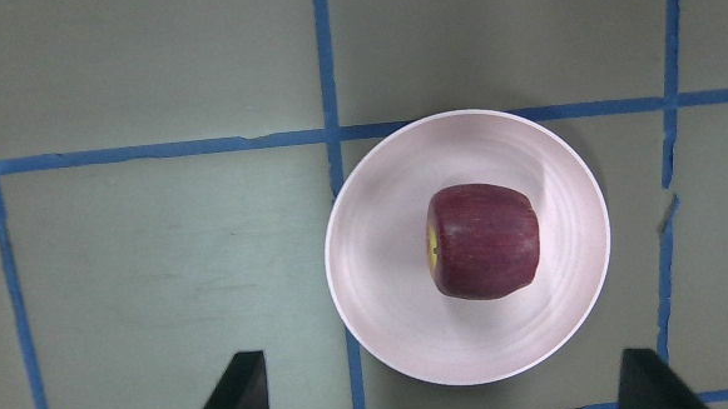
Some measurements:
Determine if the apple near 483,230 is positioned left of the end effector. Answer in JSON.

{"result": false}

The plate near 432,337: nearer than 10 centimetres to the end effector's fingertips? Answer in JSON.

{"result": false}

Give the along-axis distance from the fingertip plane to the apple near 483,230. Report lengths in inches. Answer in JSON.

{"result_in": 7.6}

